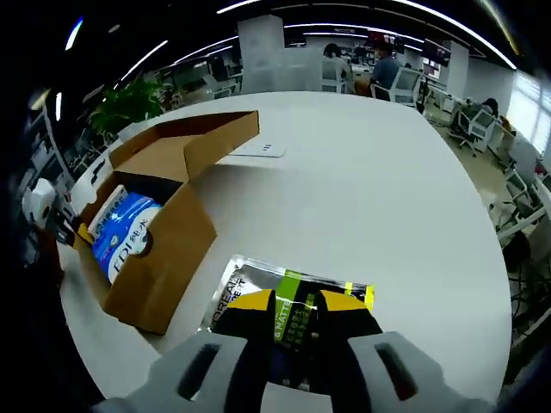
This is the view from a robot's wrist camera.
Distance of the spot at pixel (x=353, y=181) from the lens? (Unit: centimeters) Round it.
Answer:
27 centimeters
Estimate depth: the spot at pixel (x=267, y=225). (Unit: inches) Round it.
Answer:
9 inches
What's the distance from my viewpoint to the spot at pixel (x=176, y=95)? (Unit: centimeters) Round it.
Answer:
350 centimeters
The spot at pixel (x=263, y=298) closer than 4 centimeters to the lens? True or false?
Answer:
False
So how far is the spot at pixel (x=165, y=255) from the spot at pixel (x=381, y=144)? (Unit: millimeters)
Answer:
429 millimeters
